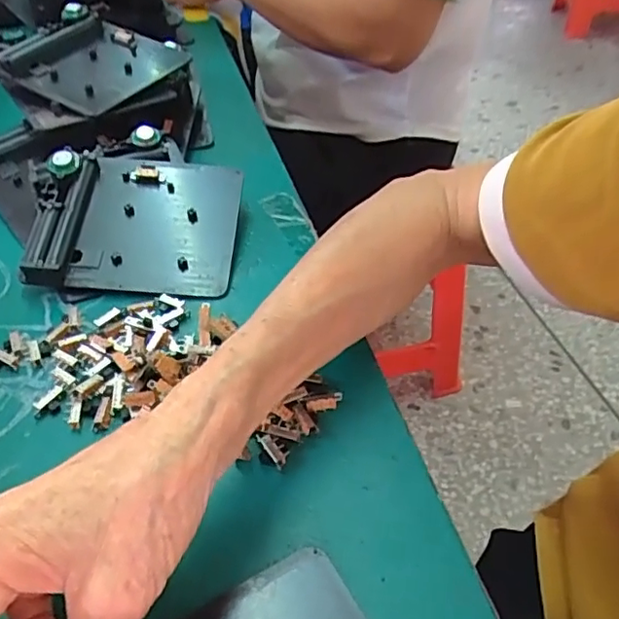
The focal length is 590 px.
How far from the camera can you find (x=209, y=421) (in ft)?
0.708

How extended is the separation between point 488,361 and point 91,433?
3.810ft

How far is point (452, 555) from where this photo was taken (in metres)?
0.265

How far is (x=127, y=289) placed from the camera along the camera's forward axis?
37.9 cm

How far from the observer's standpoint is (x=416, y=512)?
0.281 m

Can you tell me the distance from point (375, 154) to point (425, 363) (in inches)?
20.14

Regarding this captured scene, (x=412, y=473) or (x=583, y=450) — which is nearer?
(x=412, y=473)

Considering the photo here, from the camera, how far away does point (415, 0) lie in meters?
0.623

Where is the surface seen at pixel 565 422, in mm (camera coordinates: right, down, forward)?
(520, 230, 1211)

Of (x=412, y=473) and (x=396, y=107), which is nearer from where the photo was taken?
(x=412, y=473)

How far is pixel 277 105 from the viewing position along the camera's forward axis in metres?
0.853

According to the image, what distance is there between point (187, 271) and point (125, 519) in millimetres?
218

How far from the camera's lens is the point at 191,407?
0.219m

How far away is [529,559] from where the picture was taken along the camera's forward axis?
15.27 inches

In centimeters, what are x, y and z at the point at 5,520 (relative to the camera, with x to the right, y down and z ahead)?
(-9.6, 6.7, 18.8)

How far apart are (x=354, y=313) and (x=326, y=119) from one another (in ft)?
1.841

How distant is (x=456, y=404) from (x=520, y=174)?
1020mm

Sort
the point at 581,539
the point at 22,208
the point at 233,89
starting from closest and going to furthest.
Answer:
the point at 581,539
the point at 22,208
the point at 233,89

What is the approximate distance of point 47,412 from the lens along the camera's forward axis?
316 mm

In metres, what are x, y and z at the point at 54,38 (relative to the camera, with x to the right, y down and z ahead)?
(-0.221, -0.234, 0.511)

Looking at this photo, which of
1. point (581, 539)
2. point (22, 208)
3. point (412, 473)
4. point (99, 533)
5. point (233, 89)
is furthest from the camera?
point (233, 89)

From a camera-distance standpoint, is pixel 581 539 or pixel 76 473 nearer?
pixel 76 473

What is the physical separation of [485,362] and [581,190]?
1145 millimetres
